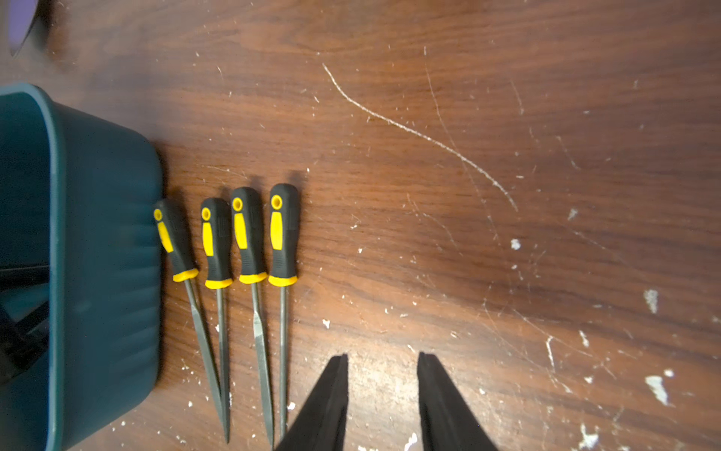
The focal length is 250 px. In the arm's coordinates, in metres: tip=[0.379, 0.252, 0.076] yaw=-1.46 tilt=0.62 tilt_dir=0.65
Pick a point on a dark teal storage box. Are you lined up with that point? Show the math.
Dark teal storage box: at (81, 176)
Where the gripper would land if it went straight down: (412, 326)
Gap right in the image ~ -0.200 m
Gap up in the image ~ 0.084 m
Image right, in the arm's axes = (cos(yaw), sin(yaw)) = (cos(-1.46), sin(-1.46)) = (0.111, -0.994)
Image up, in the arm's axes = (-sin(yaw), cos(yaw)) = (0.994, 0.111)
Move = gap right * image right + gap up * image up = -0.200 * (0.111, -0.994) + 0.084 * (0.994, 0.111) = (0.061, 0.208) m
Target = tip + move = (0.379, 0.252) + (0.061, 0.208) = (0.440, 0.460) m
Distance to move = sqrt(0.061**2 + 0.208**2) = 0.217 m
Lined up (within 0.02 m)? 0.217 >= 0.02, so no
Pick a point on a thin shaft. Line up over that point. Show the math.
Thin shaft: at (259, 329)
Where the gripper would land if it went straight down: (412, 326)
Gap right in the image ~ -0.109 m
Gap up in the image ~ -0.014 m
Image right, in the arm's axes = (cos(yaw), sin(yaw)) = (cos(-1.46), sin(-1.46)) = (0.111, -0.994)
Image up, in the arm's axes = (-sin(yaw), cos(yaw)) = (0.994, 0.111)
Move = gap right * image right + gap up * image up = -0.109 * (0.111, -0.994) + (-0.014) * (0.994, 0.111) = (-0.026, 0.107) m
Target = tip + move = (0.379, 0.252) + (-0.026, 0.107) = (0.353, 0.359) m
Distance to move = sqrt((-0.026)**2 + 0.107**2) = 0.110 m
Already lined up (within 0.02 m)? 0.110 >= 0.02, so no
